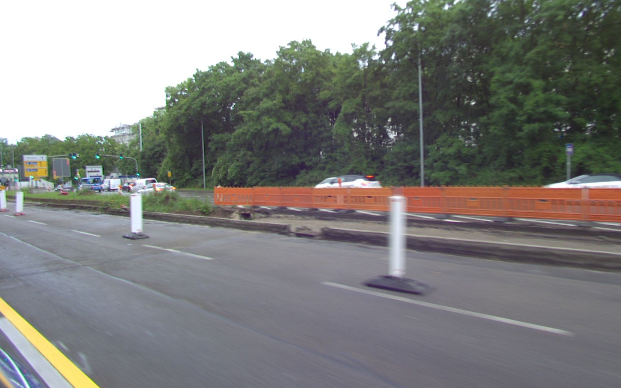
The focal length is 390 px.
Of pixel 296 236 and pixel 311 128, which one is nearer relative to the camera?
pixel 296 236

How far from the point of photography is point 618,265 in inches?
253

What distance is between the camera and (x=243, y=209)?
2197 cm

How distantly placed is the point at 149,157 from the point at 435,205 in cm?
6586

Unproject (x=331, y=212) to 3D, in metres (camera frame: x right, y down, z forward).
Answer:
(0.95, 0.83, 17.99)

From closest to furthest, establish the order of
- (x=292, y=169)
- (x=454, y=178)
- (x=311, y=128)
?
(x=454, y=178) < (x=311, y=128) < (x=292, y=169)

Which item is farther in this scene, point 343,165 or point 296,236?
point 343,165

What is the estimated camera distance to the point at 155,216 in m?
18.6

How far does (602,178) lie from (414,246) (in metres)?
13.1

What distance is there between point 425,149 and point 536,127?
910 centimetres

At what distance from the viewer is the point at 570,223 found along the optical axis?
1124 cm

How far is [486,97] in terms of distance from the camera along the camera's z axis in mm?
29680

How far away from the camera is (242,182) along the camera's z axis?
48195mm

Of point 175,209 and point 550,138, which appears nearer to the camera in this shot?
point 175,209

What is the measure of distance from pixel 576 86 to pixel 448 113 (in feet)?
27.5

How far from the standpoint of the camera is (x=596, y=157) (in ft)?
68.0

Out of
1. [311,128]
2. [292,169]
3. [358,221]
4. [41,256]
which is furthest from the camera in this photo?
[292,169]

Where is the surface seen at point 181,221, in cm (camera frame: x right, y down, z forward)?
(-550, 111, 1697)

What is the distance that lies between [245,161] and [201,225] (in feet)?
107

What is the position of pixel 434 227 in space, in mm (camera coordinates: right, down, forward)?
(4101, 1088, 12741)

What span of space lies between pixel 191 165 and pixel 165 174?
16.9ft

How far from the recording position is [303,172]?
1691 inches

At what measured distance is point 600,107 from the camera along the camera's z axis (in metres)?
21.8
